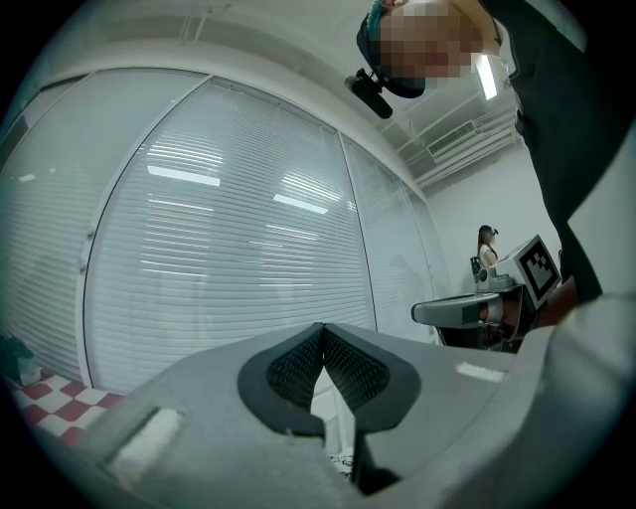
**Question:** Can you estimate how far the spot at pixel x=304, y=312 is from the spot at pixel x=219, y=315? Answer in millimetres. Tell me briefly.
**Answer:** Estimated: 280 millimeters.

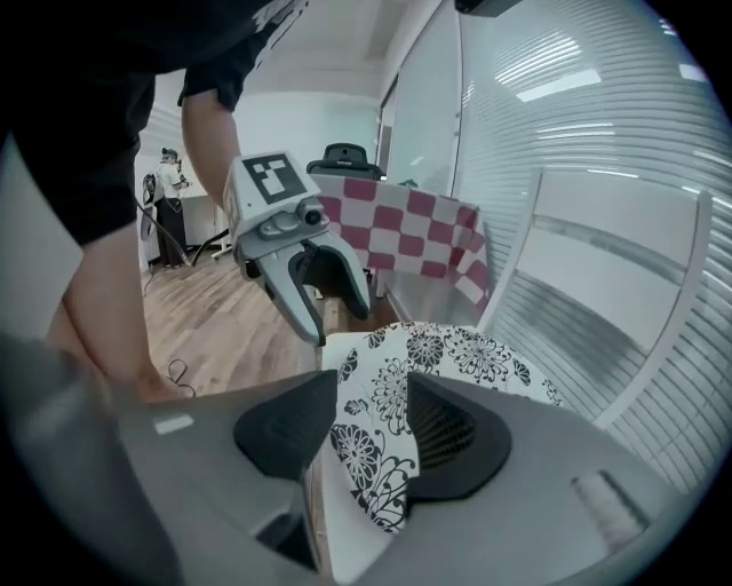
**Question:** Can you estimate how far the spot at pixel x=295, y=422 is from the spot at pixel x=418, y=161? Answer in millimetres. Tell me briefly.
**Answer:** Estimated: 1284 millimeters.

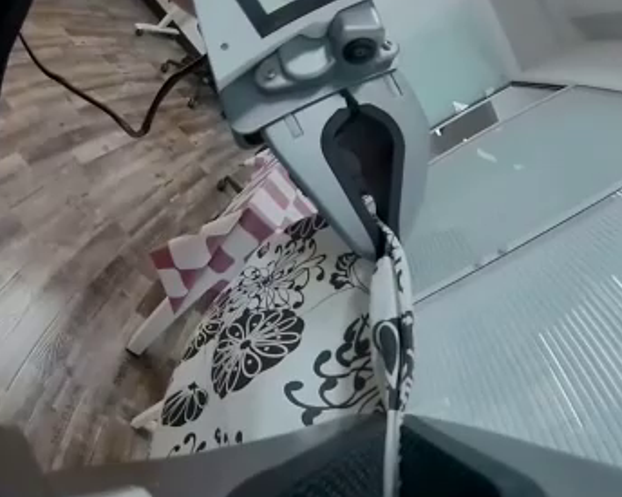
**Question:** Can you estimate how far the spot at pixel x=499, y=145 is from the spot at pixel x=234, y=188? Answer in millimetres. Tell me briefly.
**Answer:** Estimated: 1688 millimeters.

